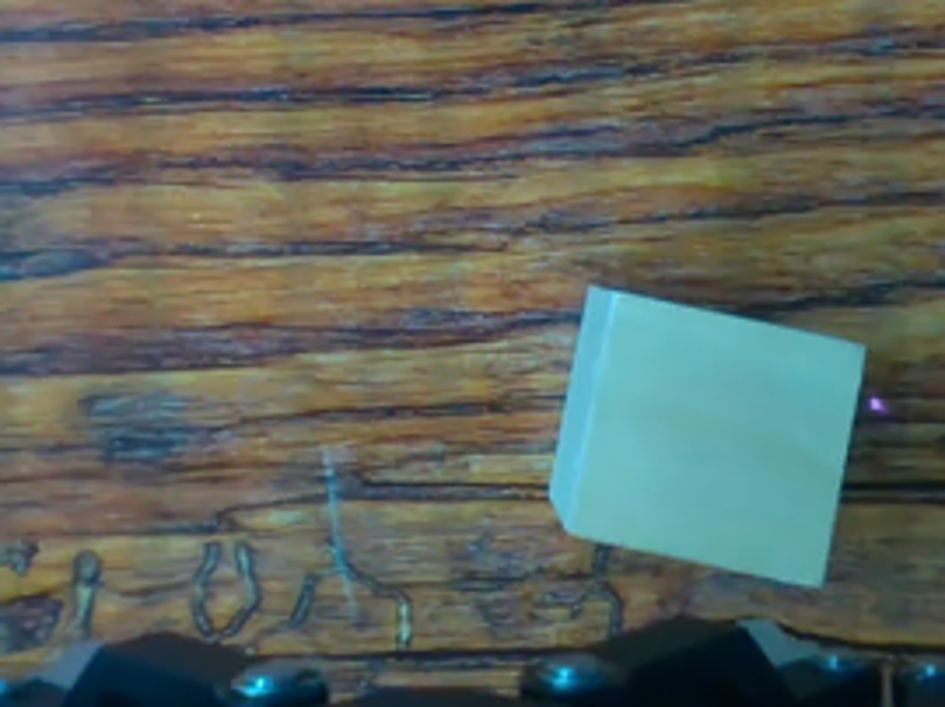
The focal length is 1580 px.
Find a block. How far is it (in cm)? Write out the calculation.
Pixel: (708, 435)
Opposite edges: (679, 557), (731, 318)
Apparent size = sqrt((731 - 679)^2 + (557 - 318)^2) = 245 px
Actual size: about 5.7 cm
Distance from the camera = focal length * actual size / apparent size = 1580 * 5.7 / 245 = 36.8 cm
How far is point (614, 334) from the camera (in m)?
0.37
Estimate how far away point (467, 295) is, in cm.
42.6
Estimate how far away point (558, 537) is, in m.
0.43
